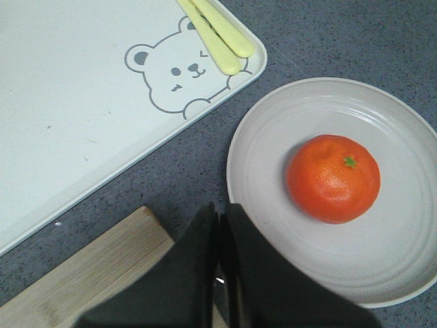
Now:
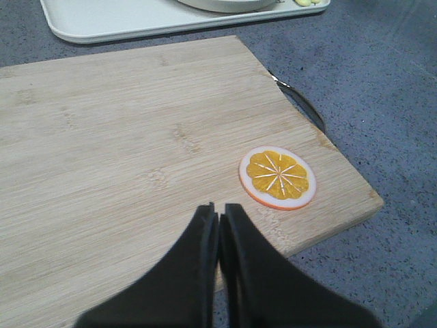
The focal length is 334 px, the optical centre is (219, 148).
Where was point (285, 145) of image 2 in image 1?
out of view
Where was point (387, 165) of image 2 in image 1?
out of view
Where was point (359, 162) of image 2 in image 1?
out of view
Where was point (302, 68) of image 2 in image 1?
hidden
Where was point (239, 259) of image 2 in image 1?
on the gripper
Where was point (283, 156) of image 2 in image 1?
out of view
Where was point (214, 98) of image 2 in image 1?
out of view
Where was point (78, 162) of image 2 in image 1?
out of view
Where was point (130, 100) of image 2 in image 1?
out of view
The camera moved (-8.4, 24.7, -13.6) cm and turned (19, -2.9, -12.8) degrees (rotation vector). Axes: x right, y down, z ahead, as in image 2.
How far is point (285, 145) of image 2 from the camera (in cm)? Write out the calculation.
Match in image 1: out of view, so can't triangulate
Estimated depth ≈ 27.8 cm
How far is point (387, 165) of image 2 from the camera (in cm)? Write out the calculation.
Match in image 1: out of view, so can't triangulate
Estimated depth ≈ 30.2 cm
